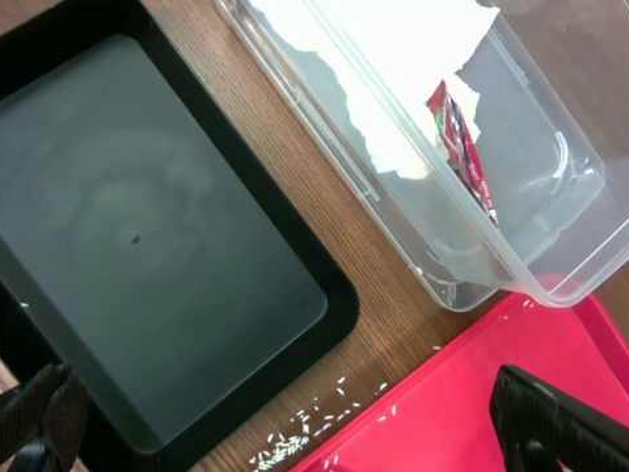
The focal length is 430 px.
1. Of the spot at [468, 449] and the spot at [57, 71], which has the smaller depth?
Between the spot at [57, 71] and the spot at [468, 449], the nearer to the camera turns out to be the spot at [57, 71].
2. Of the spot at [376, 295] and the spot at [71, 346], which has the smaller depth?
Between the spot at [71, 346] and the spot at [376, 295], the nearer to the camera turns out to be the spot at [71, 346].
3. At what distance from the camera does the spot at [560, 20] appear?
From the viewpoint of this photo, the spot at [560, 20] is 32.7 cm away.
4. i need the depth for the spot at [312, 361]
From where the picture was taken, the spot at [312, 361] is about 29.9 cm away.
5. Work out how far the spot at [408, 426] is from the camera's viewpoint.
Judging by eye, the spot at [408, 426] is 31.6 cm from the camera.
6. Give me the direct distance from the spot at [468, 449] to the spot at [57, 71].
distance from the spot at [468, 449] to the spot at [57, 71] is roughly 40.3 cm
